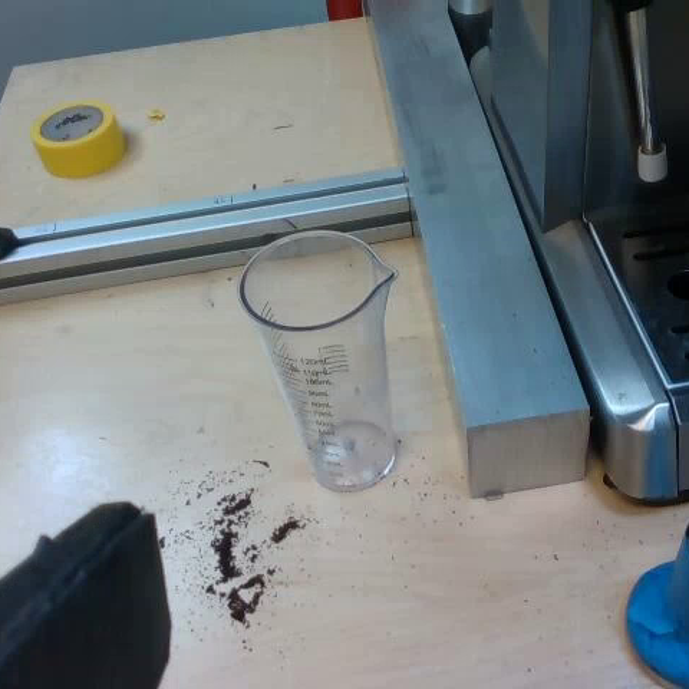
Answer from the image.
From the camera's view, which side of the yellow tape roll should I push, left or right, to slide it away from the blue tamper?
1) left
2) right
2)
In the picture, if the blue tamper slid a little to the right, would the sideways gap between the blue tamper and the yellow tape roll widen?
1) yes
2) no
1)
If someone wrongly assumed the blue tamper and the yellow tape roll were equally far from the camera, would they underestimate or overestimate how big the yellow tape roll is compared with the blue tamper?
1) overestimate
2) underestimate
2)
Suppose the image is cut in two down the middle and only the left piece is saved. Is the part of the espresso machine seen at (682, 142) in the saved piece?
1) yes
2) no
2)
Suppose a radar at the camera lens pinged once. Would the echo off the blue tamper arrive after the echo off the yellow tape roll?
1) yes
2) no
2)
